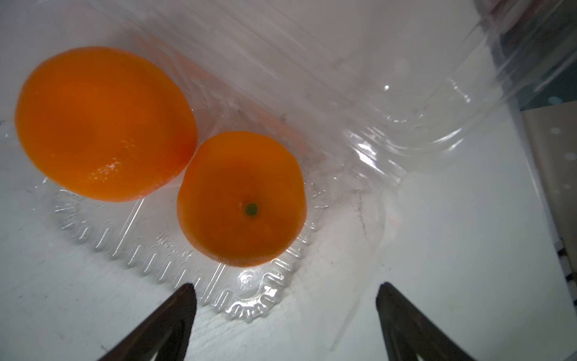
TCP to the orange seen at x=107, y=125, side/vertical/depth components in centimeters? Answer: Move 8.4 cm left, 6.6 cm up and 3.0 cm forward.
